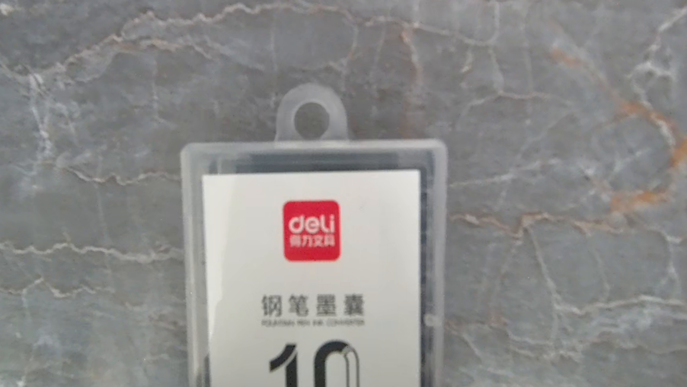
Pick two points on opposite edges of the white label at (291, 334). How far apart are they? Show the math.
True span ≈ 4.6 cm
Opposite edges: (209, 336), (420, 332)
Span in the image = √((420 - 209)² + (336 - 332)²) = 211 px
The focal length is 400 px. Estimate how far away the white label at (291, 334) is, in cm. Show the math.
Distance from the camera = focal length × true span / span in the image = 400 × 4.6 / 211 = 8.7 cm
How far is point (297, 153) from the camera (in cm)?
8.9
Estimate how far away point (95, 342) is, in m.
0.099
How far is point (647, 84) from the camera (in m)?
0.090
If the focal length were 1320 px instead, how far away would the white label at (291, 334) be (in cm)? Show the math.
Distance from the camera = focal length × true span / span in the image = 1320 × 4.6 / 211 = 28.8 cm
